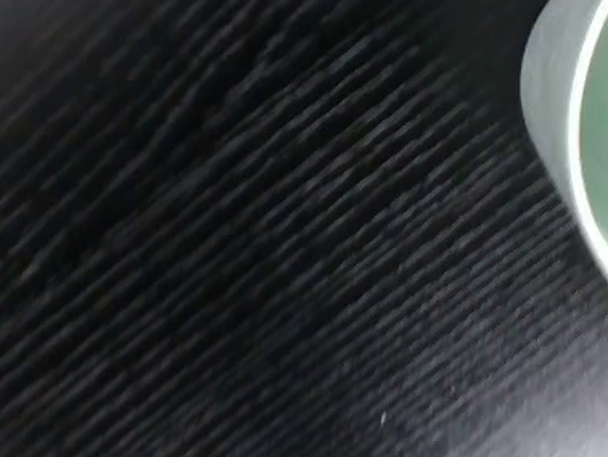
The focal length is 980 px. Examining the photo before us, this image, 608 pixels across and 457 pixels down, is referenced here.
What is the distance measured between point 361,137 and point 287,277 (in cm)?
4.0

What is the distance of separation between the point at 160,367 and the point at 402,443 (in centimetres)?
6.6

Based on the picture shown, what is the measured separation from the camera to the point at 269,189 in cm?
24.7

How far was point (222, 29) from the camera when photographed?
24.1 cm

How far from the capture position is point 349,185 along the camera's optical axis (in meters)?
0.246

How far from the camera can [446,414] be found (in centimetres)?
25.5

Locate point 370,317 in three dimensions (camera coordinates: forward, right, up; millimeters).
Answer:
(251, 17, -23)

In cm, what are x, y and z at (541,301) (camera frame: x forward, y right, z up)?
(25.0, 6.1, -1.9)

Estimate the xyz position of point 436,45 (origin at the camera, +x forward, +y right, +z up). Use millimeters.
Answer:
(240, 33, 45)

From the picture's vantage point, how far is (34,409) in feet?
0.839

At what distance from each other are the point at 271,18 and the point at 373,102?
0.033 m

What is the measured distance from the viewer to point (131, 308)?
0.251 meters

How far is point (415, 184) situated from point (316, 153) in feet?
0.087

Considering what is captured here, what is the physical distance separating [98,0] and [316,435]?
123 mm

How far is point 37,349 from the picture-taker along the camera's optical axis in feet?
0.831

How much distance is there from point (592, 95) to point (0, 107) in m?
0.143

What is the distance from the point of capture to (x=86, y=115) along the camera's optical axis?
0.244 metres

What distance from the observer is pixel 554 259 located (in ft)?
0.816
